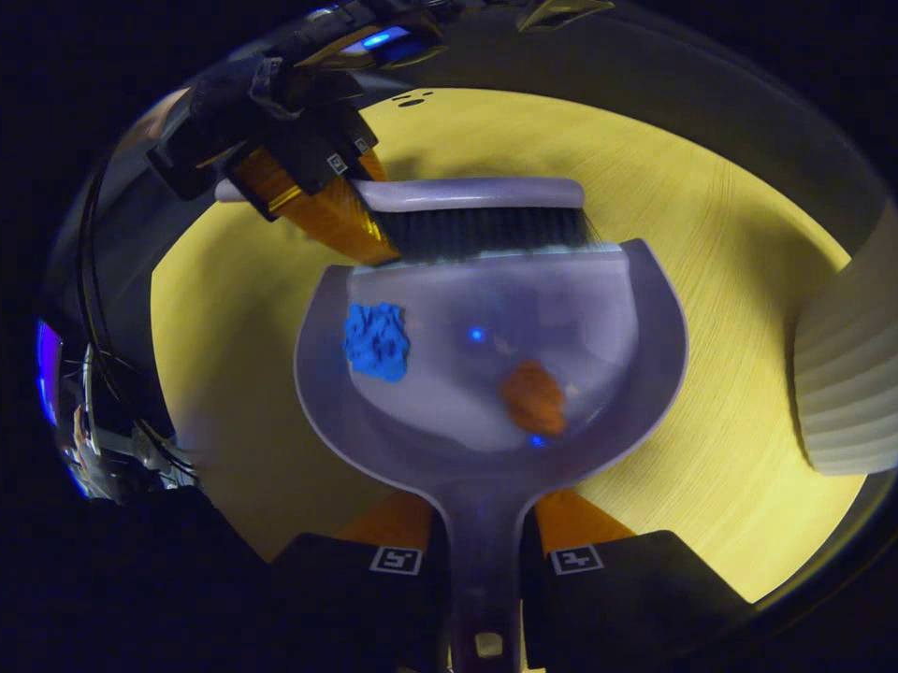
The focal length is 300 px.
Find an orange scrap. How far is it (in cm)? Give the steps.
Pixel: (534, 396)
Edge pixels: (509, 417), (559, 386)
Apparent size = sqrt((559 - 509)^2 + (417 - 386)^2) = 59 px
True size ≈ 3.3 cm
Depth = focal length * true size / apparent size = 300 * 3.3 / 59 = 16.8 cm
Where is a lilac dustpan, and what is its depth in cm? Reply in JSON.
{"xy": [490, 467], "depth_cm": 14.0}
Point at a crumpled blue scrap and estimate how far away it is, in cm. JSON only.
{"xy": [376, 341], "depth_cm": 17.3}
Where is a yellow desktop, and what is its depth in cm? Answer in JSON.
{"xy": [723, 280], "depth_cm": 17.6}
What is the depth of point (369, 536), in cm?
7.9
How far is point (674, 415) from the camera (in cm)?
15.2
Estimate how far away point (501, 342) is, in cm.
17.2
